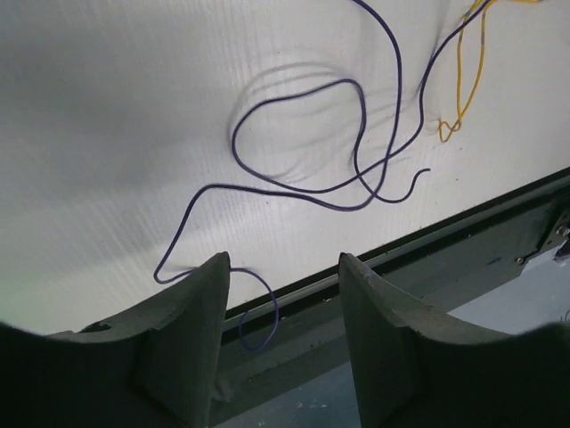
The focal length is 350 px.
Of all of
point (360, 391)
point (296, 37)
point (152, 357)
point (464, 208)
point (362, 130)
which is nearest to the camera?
point (152, 357)

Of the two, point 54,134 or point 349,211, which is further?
point 349,211

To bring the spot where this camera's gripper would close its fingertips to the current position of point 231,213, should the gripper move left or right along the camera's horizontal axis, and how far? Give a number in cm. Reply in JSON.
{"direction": "left", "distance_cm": 2.9}

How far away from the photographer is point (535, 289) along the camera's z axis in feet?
1.654

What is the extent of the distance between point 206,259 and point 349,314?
0.119m

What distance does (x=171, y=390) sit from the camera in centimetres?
7.0

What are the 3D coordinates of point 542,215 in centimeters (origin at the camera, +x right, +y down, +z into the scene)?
(26.4, -0.4, 35.7)

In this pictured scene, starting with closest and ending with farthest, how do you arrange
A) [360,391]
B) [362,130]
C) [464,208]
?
[360,391] < [362,130] < [464,208]

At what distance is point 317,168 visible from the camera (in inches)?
7.83

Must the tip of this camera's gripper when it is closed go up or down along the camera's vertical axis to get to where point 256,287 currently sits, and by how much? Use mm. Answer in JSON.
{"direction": "down", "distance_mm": 30}

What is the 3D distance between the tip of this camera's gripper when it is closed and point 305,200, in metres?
0.069

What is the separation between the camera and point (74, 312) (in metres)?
0.192

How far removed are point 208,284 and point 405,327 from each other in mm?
59

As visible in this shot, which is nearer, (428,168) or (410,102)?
(410,102)

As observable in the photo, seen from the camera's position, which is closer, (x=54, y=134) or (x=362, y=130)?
(x=54, y=134)

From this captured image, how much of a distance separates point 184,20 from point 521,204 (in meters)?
0.342

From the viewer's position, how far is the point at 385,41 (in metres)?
0.167

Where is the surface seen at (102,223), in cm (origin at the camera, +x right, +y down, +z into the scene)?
(-8.8, 0.2, 16.5)

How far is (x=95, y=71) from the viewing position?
0.127 m

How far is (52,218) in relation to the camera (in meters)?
0.154

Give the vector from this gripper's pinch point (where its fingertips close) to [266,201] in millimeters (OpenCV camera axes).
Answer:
(-10, -27, 50)

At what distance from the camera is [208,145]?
16.3 cm

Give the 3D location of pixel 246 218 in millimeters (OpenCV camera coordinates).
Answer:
(-23, -1, 200)

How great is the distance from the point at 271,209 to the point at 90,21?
0.120 metres

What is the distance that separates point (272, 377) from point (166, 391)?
28.4cm

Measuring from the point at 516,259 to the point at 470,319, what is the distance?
115mm

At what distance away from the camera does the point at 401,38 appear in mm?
169
